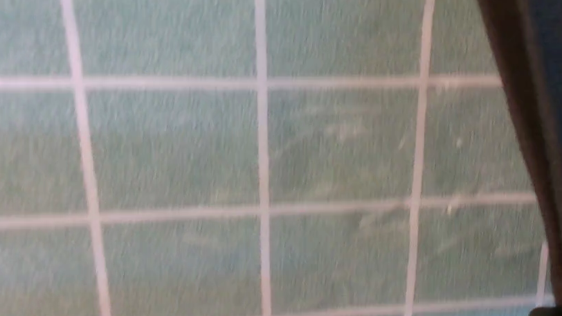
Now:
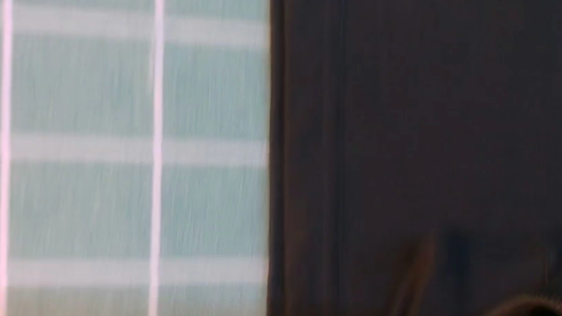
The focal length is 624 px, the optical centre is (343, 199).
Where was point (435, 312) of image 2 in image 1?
out of view
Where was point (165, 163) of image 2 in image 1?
out of view
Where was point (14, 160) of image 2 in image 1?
out of view
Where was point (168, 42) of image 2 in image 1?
out of view
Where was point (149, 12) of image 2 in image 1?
out of view
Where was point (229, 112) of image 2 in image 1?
out of view
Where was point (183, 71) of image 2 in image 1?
out of view
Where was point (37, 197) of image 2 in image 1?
out of view
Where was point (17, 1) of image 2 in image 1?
out of view
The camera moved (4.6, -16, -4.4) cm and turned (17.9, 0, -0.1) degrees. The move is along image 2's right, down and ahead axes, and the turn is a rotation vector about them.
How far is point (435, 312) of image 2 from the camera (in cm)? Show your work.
Match in image 1: out of view, so can't triangulate
Depth ≈ 23.4 cm
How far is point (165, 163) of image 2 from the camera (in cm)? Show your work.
Match in image 1: out of view, so can't triangulate
Depth ≈ 21.7 cm
